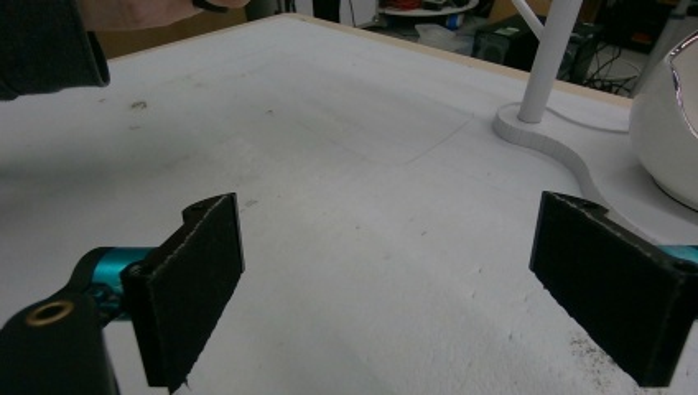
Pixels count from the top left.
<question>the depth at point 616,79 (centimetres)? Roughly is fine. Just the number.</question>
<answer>168</answer>
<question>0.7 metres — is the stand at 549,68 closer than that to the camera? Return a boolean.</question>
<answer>True</answer>
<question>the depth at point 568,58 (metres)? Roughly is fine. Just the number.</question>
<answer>1.44</answer>
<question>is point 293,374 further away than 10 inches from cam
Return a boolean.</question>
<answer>False</answer>
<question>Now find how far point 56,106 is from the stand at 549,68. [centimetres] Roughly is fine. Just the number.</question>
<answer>51</answer>
